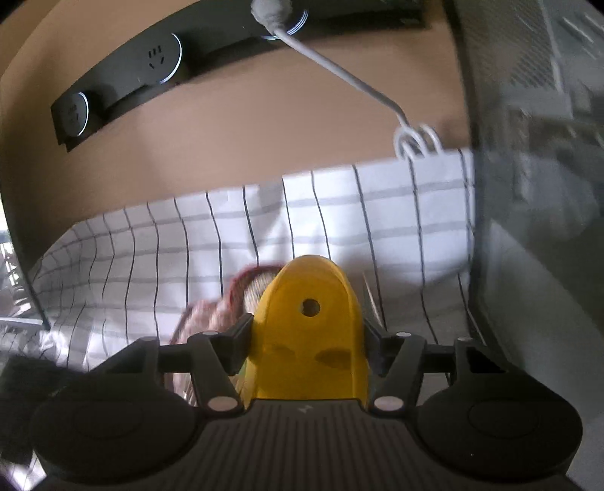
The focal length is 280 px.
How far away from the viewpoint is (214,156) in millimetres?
294

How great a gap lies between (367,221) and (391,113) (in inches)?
4.36

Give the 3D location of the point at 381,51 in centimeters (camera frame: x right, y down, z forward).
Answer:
(7.4, -20.1, 22.3)

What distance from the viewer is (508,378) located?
0.06 metres

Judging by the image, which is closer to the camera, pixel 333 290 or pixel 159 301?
pixel 333 290

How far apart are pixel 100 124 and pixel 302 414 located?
404mm

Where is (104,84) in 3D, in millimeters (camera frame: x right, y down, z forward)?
(-249, -209, 235)

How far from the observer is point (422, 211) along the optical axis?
246 millimetres

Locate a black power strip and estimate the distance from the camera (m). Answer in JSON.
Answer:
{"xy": [125, 87], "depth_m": 0.239}

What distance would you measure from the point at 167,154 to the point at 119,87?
11.2 cm

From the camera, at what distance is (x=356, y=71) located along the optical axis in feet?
0.77

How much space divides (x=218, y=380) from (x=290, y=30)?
0.828 feet

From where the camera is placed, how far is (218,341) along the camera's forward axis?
0.10 metres

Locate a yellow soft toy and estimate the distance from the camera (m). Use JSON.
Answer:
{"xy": [308, 340], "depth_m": 0.113}

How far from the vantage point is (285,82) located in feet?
0.81

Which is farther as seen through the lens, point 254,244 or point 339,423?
point 254,244

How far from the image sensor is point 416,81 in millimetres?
233

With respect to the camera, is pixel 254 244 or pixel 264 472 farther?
pixel 254 244

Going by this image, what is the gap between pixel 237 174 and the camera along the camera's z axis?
11.82 inches
